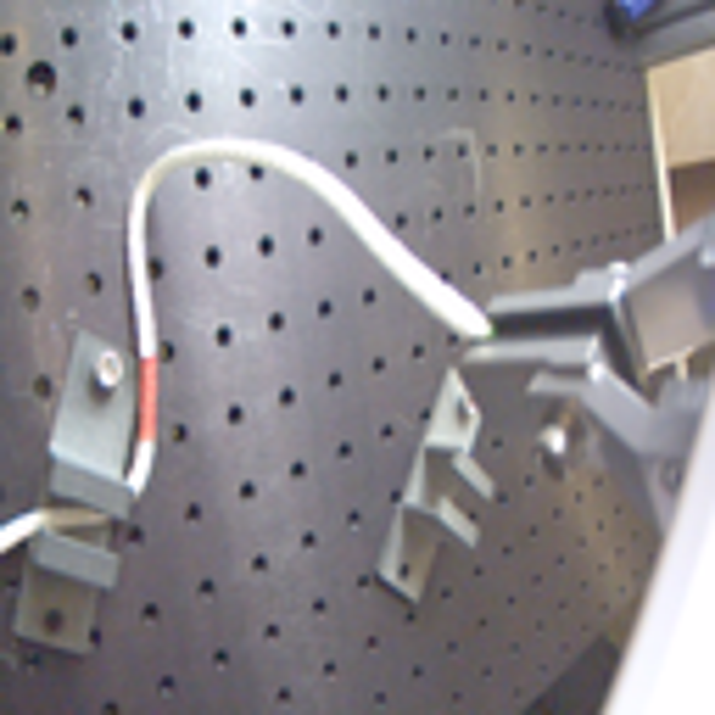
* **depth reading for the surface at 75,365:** 7.8 inches
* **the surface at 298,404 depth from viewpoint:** 10.1 inches
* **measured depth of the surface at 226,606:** 9.3 inches
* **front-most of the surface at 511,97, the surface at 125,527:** The surface at 125,527
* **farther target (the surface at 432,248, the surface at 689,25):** The surface at 689,25
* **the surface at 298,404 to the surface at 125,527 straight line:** 3.4 inches
